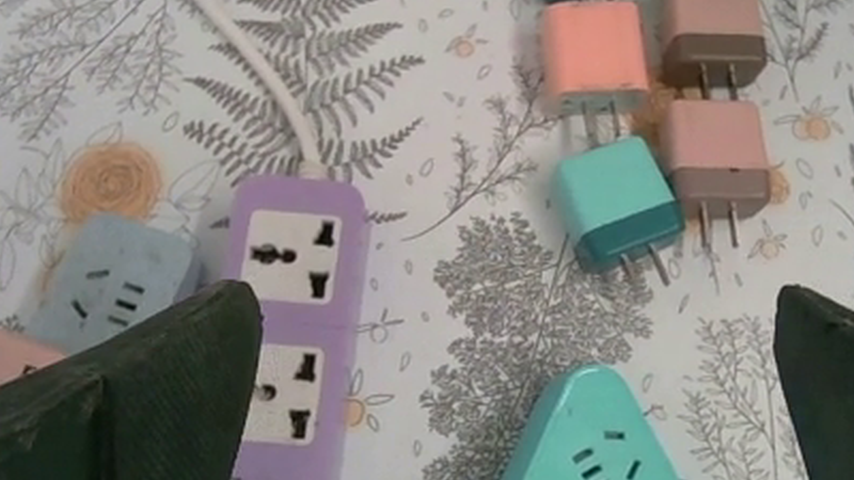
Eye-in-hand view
In the horizontal range covered by the purple socket strip at column 289, row 408 and the blue-grey adapter at column 109, row 293, is the purple socket strip at column 289, row 408 at the left or right end? right
The blue-grey adapter at column 109, row 293 is not as close as the purple socket strip at column 289, row 408 to which side edge of the photo, left or right? right
